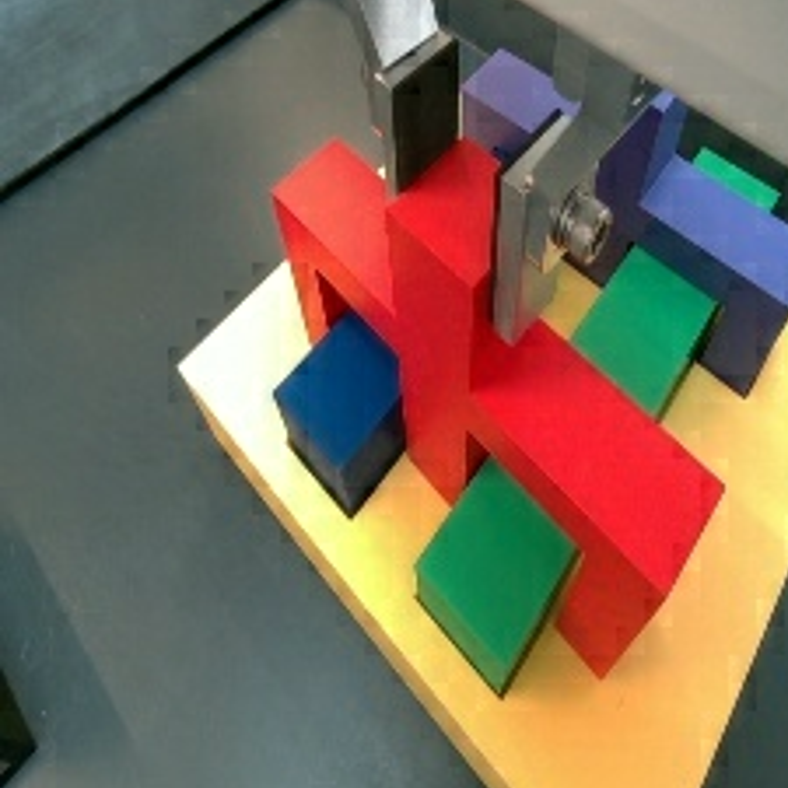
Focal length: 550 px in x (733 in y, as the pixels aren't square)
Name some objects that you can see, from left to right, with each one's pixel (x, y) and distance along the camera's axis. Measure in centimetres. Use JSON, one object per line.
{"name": "blue block", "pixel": [341, 411], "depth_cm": 19.7}
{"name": "green block", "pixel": [492, 576], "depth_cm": 17.0}
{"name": "purple block", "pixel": [509, 99], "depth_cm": 24.7}
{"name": "green block", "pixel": [649, 320], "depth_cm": 21.1}
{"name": "blue block", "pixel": [649, 141], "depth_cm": 19.9}
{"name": "green block", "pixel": [754, 190], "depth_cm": 24.0}

